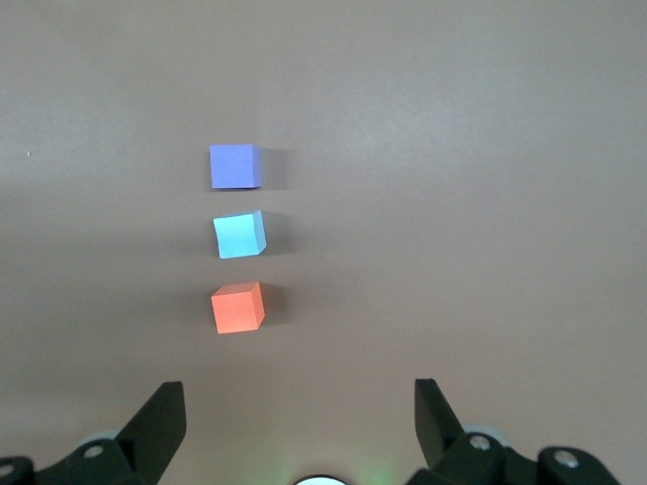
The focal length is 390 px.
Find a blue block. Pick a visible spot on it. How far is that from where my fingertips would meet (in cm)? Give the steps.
Where the fingertips would meet: at (300, 386), depth ≈ 16.4 cm
Blue block: at (239, 231), depth ≈ 56.3 cm
Forward = object depth − fingertip depth = 56.3 − 16.4 = 39.9 cm
Right of the fingertips ≈ -11.4 cm
Down from the fingertips ≈ -7.7 cm
Straight-line distance = √(forward² + right² + down²) = √(39.9² + (-11.4)² + (-7.7)²) = 42.2 cm
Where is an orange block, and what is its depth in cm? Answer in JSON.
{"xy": [239, 312], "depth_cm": 58.6}
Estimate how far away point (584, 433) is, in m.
0.671
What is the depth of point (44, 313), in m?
0.658
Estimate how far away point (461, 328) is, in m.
0.644
